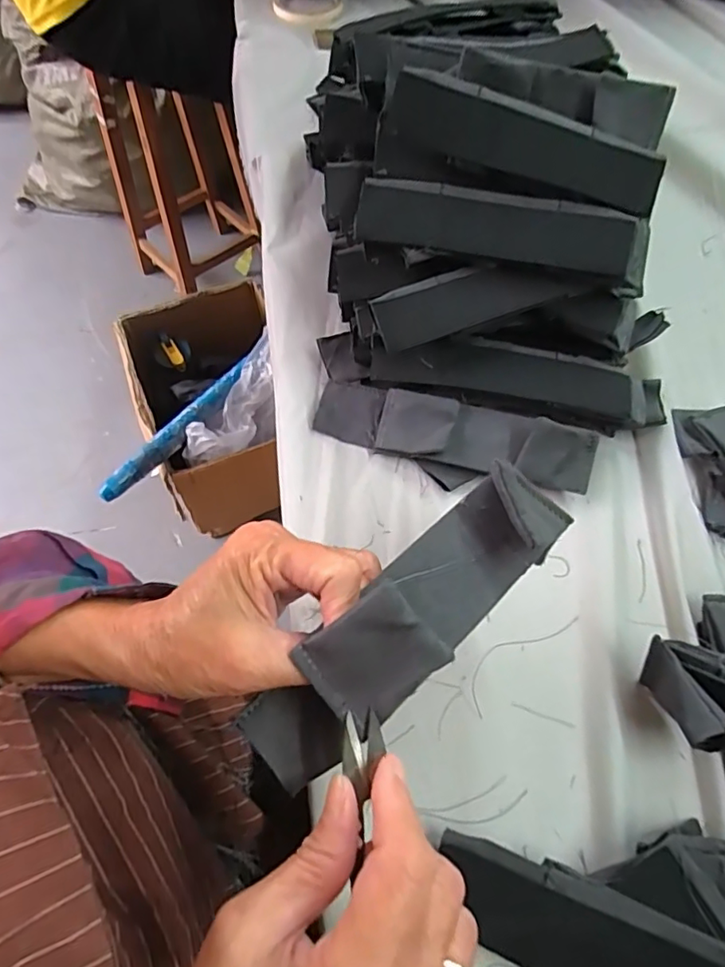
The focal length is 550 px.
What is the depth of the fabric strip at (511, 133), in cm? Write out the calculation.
Edge pixels: (392, 97), (658, 186)
Real size ≈ 18.6 cm
Apparent size = √((658 - 392)² + (186 - 97)²) = 280 px
Distance = focal length · real size / apparent size = 550 · 18.6 / 280 = 36.5 cm
